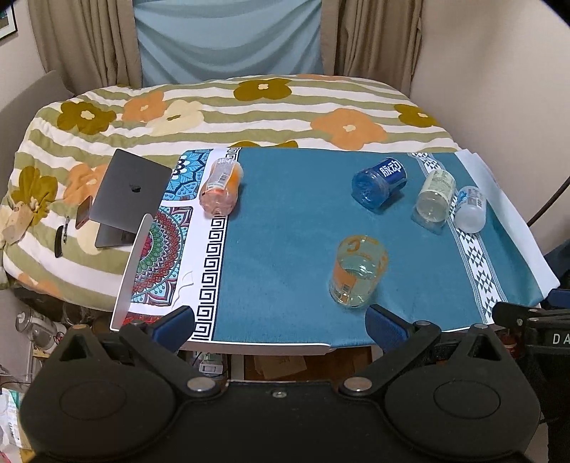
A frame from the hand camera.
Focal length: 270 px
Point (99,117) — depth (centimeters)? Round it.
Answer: 93
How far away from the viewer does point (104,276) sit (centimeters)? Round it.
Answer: 61
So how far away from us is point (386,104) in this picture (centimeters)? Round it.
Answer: 103
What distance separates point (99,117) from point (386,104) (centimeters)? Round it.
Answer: 135
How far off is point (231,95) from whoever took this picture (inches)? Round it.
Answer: 41
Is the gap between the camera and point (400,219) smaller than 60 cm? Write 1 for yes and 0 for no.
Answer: 1
